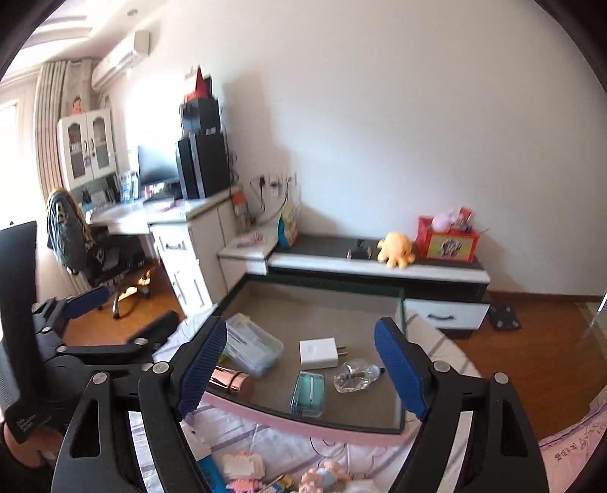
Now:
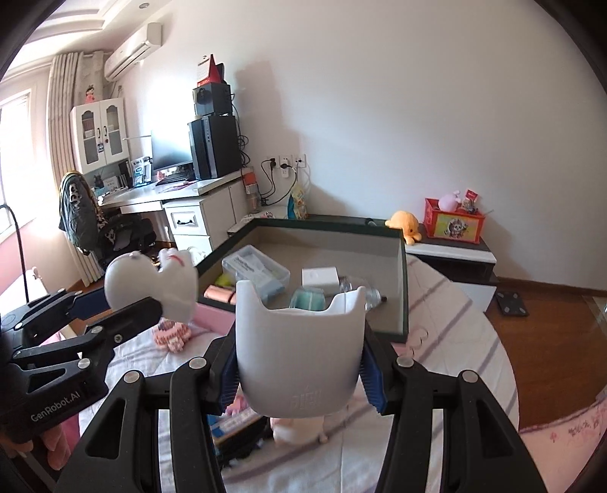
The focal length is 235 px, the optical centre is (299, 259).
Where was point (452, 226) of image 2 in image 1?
[446, 246]
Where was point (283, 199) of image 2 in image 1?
[273, 219]
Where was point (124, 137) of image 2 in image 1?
[111, 150]
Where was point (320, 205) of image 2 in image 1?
[310, 224]
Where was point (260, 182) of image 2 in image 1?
[249, 201]
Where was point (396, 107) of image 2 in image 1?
[390, 122]
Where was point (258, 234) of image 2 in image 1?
[249, 289]
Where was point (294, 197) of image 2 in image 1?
[284, 217]
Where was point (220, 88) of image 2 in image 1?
[207, 103]
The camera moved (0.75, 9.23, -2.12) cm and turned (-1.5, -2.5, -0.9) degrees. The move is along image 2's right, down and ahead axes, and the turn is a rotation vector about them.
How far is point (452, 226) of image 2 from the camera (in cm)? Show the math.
In image 1: (446, 246)
Lens distortion: too large to triangulate
Depth by eye ≈ 104.5 cm
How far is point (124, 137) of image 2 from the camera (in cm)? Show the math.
In image 1: (111, 150)
Lens distortion: too large to triangulate
Depth by eye ≈ 165.1 cm
